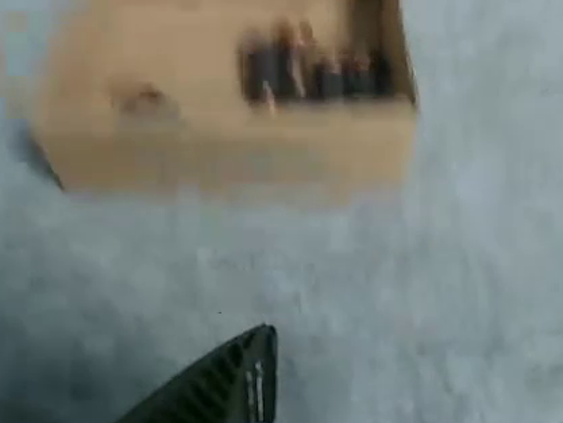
Relative to the camera, the surface at (2,403) sits at a depth of 23cm.
Relative to the camera, the surface at (269,262) sits at a depth of 26cm.
Relative to the camera, the surface at (218,30) sits at a depth of 35cm.
Relative to the camera, the surface at (506,219) sits at a depth of 26cm.
